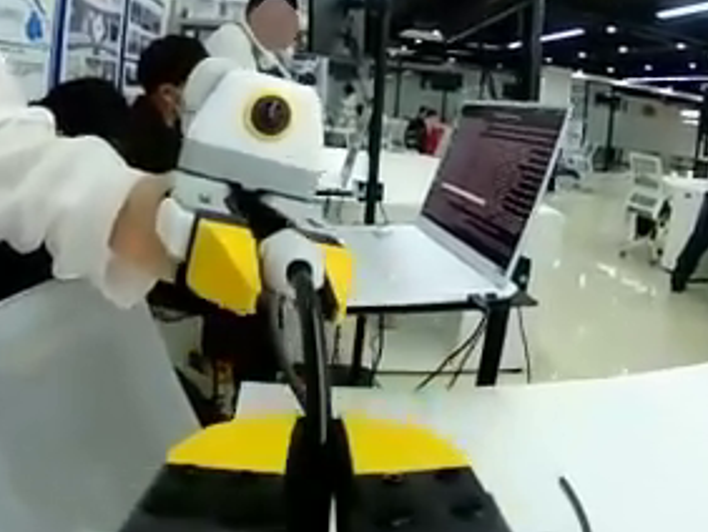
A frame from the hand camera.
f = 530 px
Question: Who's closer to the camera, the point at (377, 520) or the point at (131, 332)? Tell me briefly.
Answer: The point at (377, 520), it seems.

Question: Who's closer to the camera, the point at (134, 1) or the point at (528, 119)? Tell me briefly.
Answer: The point at (528, 119), it seems.

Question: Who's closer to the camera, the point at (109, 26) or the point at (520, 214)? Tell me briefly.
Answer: The point at (520, 214), it seems.

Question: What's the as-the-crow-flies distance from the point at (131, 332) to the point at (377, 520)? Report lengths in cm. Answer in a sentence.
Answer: It comes to 41.3 centimeters.

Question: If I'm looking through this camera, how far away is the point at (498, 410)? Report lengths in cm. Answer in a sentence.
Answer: The point at (498, 410) sits about 65.6 centimeters away.

